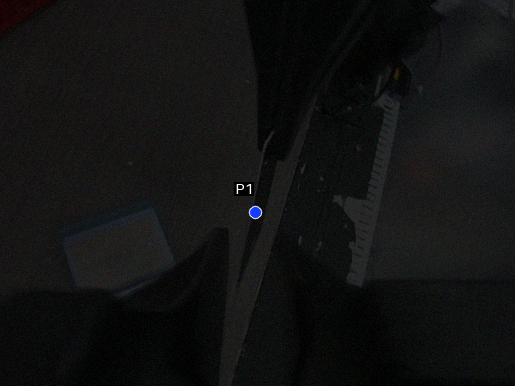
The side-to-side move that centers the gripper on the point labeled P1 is 0.1 cm right.
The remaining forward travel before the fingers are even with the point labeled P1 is 15.0 cm.
